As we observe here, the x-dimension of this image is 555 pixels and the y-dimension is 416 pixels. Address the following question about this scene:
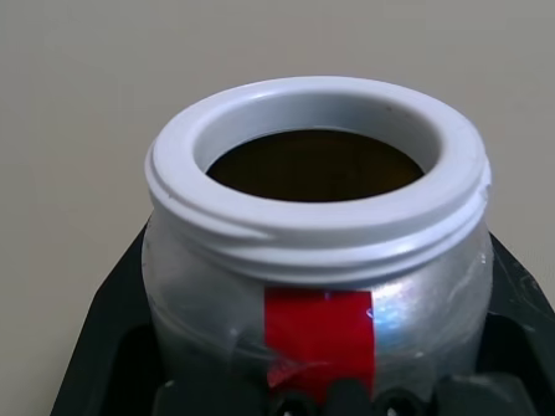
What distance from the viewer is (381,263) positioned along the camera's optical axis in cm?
6.9

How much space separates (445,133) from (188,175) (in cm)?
4.6

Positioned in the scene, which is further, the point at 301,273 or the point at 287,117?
the point at 287,117

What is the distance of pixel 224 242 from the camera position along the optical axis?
7.0 centimetres

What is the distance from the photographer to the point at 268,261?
0.07 m

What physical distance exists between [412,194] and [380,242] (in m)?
0.01

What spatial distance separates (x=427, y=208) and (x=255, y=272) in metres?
0.03

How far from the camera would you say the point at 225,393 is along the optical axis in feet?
0.21

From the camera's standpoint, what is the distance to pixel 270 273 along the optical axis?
2.73 inches

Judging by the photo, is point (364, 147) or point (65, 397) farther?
point (364, 147)

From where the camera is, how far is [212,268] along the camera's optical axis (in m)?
0.07

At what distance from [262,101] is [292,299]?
0.05 m

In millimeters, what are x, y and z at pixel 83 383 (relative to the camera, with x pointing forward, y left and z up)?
(72, 28, -26)

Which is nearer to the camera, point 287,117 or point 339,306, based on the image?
point 339,306

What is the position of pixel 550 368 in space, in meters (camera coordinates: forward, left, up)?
(0.070, -0.039, -0.023)

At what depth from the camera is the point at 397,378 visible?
0.234 ft

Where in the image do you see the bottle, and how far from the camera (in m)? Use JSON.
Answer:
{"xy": [317, 222], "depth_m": 0.067}

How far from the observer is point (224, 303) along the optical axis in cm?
7.3
